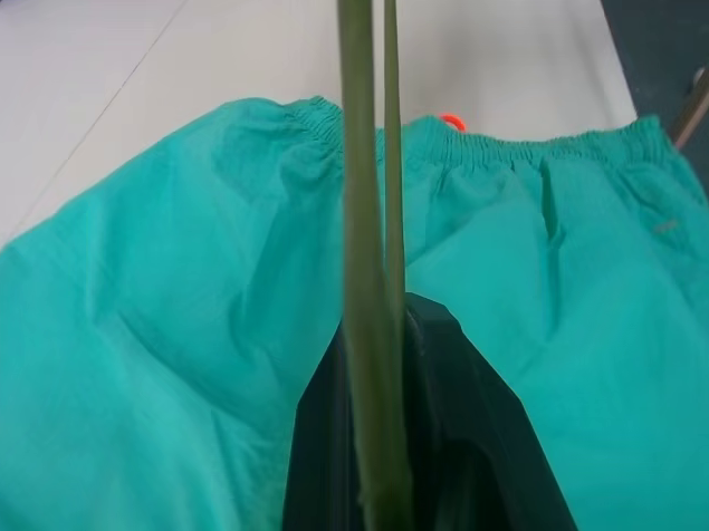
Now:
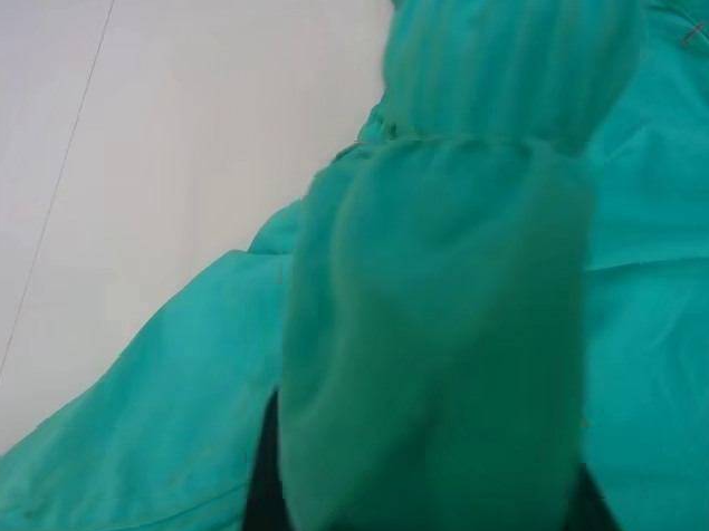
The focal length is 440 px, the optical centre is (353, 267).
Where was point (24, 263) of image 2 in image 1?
out of view
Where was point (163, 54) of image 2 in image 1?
[162, 133]
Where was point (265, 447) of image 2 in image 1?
on the gripper
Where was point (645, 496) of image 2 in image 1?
out of view
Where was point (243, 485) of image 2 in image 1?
out of view
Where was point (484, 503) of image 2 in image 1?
out of view
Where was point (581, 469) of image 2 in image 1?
on the gripper
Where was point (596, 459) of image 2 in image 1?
out of view
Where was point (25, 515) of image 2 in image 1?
out of view
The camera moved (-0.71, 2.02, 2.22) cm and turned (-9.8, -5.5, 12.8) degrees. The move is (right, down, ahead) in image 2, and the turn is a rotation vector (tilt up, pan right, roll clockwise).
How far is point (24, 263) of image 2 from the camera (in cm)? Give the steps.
In image 1: out of view, so can't triangulate
Estimated depth ≈ 24.0 cm
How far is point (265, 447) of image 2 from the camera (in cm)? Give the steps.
In image 1: it moves with the camera, so can't triangulate
Estimated depth ≈ 7.1 cm
